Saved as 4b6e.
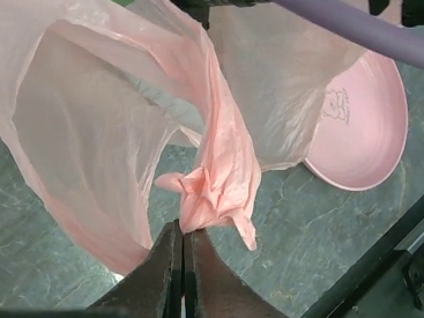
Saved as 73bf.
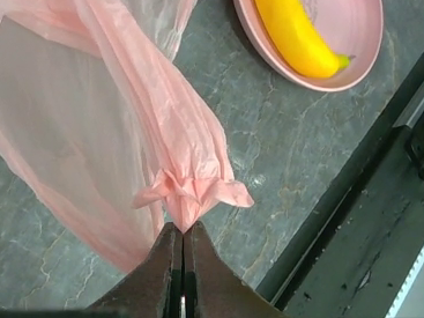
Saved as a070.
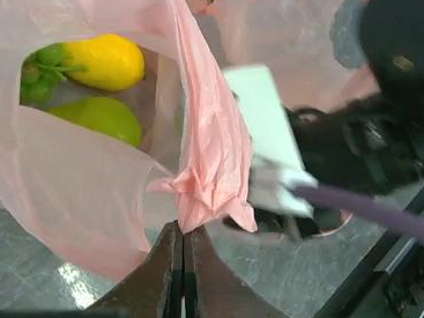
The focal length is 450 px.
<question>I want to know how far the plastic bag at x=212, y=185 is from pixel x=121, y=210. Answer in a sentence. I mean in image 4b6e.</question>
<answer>Taking depth into account, the plastic bag at x=212, y=185 and pixel x=121, y=210 are 57 mm apart.</answer>
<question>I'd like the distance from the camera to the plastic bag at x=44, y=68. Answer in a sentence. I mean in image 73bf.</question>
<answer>The range from the camera to the plastic bag at x=44, y=68 is 199 mm.</answer>
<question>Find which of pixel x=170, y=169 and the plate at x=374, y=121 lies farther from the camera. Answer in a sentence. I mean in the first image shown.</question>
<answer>Seen from the camera, of pixel x=170, y=169 and the plate at x=374, y=121 the further one is the plate at x=374, y=121.</answer>
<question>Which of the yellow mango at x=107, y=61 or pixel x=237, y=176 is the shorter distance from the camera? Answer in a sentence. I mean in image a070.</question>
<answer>Of pixel x=237, y=176 and the yellow mango at x=107, y=61, the one nearer the lens is pixel x=237, y=176.</answer>
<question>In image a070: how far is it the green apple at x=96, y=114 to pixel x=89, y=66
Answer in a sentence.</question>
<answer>The distance of the green apple at x=96, y=114 from pixel x=89, y=66 is about 47 mm.</answer>
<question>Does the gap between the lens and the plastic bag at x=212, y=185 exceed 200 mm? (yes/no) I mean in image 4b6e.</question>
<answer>No.</answer>
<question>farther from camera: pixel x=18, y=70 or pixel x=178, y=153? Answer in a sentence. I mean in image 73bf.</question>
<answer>Between pixel x=18, y=70 and pixel x=178, y=153, the object deeper in the scene is pixel x=18, y=70.</answer>
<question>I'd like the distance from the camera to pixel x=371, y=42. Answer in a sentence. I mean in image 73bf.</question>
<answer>The depth of pixel x=371, y=42 is 495 mm.</answer>
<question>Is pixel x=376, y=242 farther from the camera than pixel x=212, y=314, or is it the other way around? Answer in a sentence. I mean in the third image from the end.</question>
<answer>Between pixel x=376, y=242 and pixel x=212, y=314, the object deeper in the scene is pixel x=376, y=242.</answer>
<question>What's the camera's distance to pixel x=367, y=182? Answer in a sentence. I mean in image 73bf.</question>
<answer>From where the picture was taken, pixel x=367, y=182 is about 501 mm away.</answer>
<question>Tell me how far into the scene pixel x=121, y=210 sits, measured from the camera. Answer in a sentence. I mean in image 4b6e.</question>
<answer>The range from the camera to pixel x=121, y=210 is 174 mm.</answer>
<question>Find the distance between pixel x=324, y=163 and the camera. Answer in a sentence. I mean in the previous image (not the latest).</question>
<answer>Pixel x=324, y=163 is at a depth of 466 mm.</answer>
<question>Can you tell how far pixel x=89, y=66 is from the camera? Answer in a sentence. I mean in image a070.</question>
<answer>Pixel x=89, y=66 is at a depth of 384 mm.</answer>
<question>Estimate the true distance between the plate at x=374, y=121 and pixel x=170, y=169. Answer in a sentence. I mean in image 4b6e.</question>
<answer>Measured point to point, the plate at x=374, y=121 and pixel x=170, y=169 are 277 mm apart.</answer>
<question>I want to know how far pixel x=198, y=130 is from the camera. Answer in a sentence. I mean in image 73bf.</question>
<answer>The camera is separated from pixel x=198, y=130 by 138 mm.</answer>
